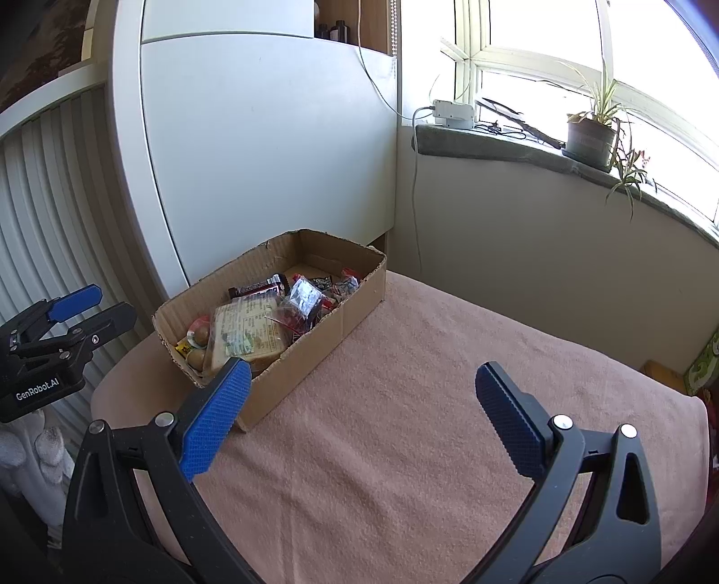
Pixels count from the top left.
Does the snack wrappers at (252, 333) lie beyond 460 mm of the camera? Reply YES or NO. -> NO
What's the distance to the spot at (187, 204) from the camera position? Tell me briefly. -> Depth: 315 mm.
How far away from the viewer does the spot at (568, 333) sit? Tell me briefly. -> Depth: 617 mm.
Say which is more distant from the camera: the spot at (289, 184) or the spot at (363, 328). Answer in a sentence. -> The spot at (289, 184) is deeper.
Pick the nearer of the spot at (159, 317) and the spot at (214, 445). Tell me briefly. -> The spot at (214, 445), I think.
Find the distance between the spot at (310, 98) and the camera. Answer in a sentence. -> That's 414 mm.
